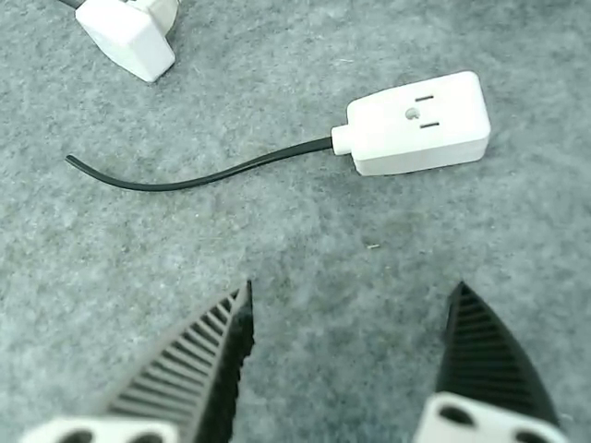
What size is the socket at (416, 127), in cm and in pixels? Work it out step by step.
Physical span: about 5.7 cm
Edge pixels: (332, 147), (487, 111)
Span in pixels = sqrt((487 - 332)^2 + (147 - 111)^2) = 159 px
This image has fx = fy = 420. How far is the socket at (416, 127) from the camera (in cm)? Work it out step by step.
Distance from the camera = focal length * physical span / span in pixels = 420 * 5.7 / 159 = 15.1 cm
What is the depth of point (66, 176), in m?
0.204
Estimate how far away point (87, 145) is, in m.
0.209
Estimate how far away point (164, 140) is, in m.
0.200
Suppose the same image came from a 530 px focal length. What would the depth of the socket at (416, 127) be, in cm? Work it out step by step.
Distance from the camera = focal length * physical span / span in pixels = 530 * 5.7 / 159 = 19.0 cm
